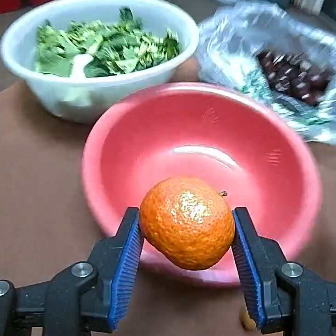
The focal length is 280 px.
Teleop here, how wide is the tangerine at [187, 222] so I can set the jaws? Roughly 1.5 in.
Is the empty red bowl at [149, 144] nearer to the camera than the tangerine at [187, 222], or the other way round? The tangerine.
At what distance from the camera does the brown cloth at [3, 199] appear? Roughly 9.0 in.
